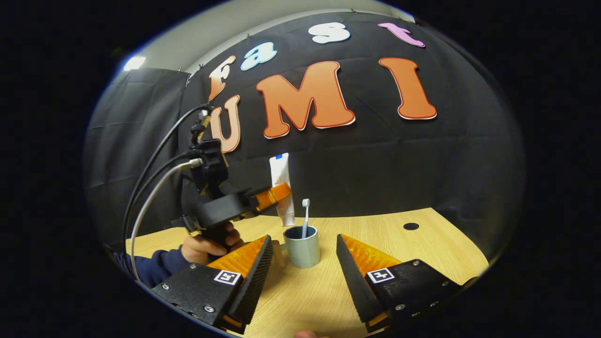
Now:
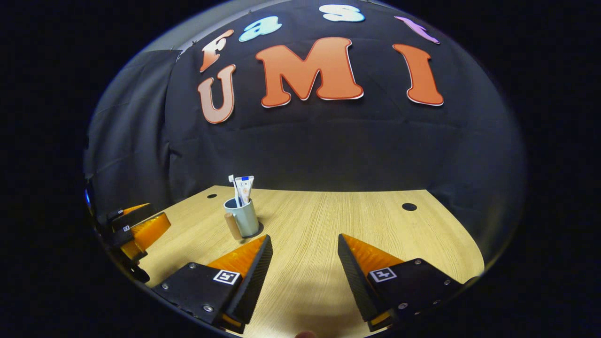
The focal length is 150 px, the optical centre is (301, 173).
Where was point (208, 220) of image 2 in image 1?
hidden
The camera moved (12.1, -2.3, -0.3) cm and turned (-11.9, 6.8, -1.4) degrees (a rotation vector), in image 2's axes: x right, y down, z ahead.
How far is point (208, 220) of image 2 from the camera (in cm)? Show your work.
Match in image 1: hidden, so can't triangulate
Estimated depth ≈ 43.3 cm
